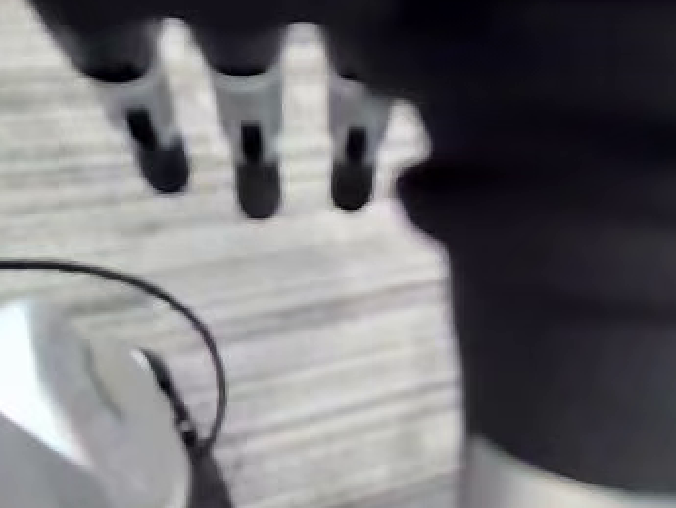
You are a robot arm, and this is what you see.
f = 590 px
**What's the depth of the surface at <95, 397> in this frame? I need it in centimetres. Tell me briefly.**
In camera coordinates, the surface at <95, 397> has a depth of 22.9 centimeters.

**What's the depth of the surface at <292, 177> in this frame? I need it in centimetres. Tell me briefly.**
In camera coordinates, the surface at <292, 177> has a depth of 59.4 centimeters.

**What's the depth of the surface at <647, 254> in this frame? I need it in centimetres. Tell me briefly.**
In camera coordinates, the surface at <647, 254> has a depth of 5.2 centimeters.

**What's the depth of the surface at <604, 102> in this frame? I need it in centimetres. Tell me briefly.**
In camera coordinates, the surface at <604, 102> has a depth of 5.2 centimeters.

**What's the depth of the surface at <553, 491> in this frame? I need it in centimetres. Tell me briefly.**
In camera coordinates, the surface at <553, 491> has a depth of 6.0 centimeters.

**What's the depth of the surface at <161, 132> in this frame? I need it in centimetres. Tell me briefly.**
In camera coordinates, the surface at <161, 132> has a depth of 17.3 centimeters.

